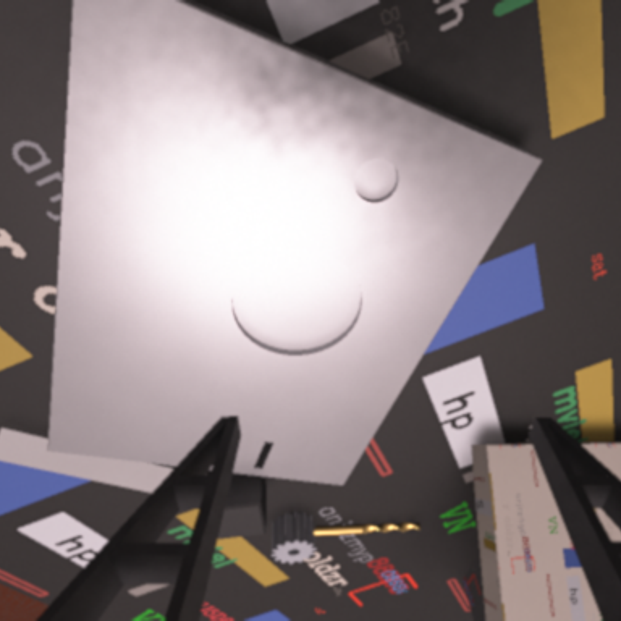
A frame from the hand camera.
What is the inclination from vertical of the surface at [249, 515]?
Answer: approx. 89°
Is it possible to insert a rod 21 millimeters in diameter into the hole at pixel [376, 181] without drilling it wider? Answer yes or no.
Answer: no
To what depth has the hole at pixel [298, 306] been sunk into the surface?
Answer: approx. 4 millimeters
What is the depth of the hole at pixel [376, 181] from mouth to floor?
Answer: approx. 3 millimeters
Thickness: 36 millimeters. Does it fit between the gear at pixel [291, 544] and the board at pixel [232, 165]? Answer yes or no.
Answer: yes
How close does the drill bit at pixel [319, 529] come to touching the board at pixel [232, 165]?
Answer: approx. 63 millimeters
